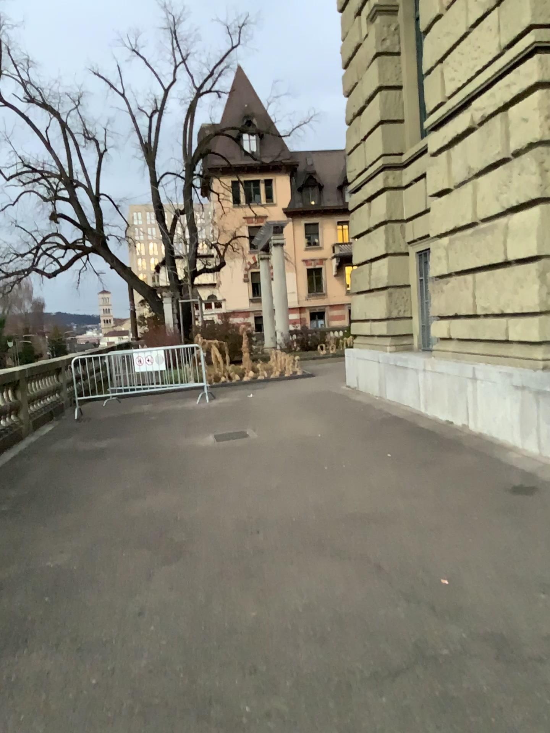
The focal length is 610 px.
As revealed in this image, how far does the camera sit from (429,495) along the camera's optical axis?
14.7 feet

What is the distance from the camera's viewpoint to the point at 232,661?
102 inches

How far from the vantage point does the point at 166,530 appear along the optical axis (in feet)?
14.0

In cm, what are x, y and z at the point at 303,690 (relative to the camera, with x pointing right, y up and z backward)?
(12, -128, -234)

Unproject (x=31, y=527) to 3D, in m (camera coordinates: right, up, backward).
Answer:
(-1.83, -1.28, -4.59)

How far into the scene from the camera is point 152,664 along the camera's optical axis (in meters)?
2.64

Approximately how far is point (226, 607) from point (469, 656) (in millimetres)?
1202

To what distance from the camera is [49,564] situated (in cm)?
386

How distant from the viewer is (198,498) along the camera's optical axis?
491 cm

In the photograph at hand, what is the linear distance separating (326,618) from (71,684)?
3.77 ft

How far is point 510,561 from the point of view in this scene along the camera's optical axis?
328cm

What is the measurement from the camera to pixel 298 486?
498 cm

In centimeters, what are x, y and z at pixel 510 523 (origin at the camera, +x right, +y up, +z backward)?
(148, -104, -380)

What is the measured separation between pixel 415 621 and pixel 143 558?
181 cm

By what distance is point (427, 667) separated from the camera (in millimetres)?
2406
